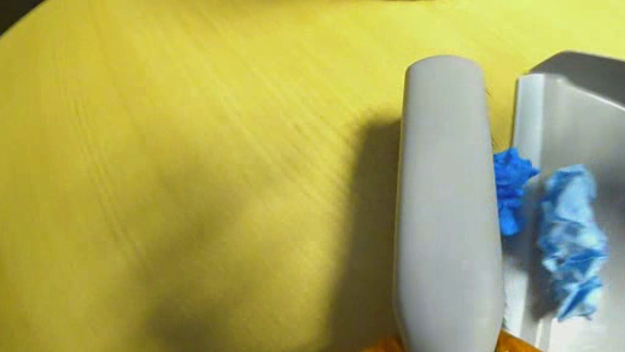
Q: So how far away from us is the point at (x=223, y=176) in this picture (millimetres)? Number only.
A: 206
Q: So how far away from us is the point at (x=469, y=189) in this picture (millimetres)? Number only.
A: 111
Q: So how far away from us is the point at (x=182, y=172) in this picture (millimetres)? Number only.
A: 212
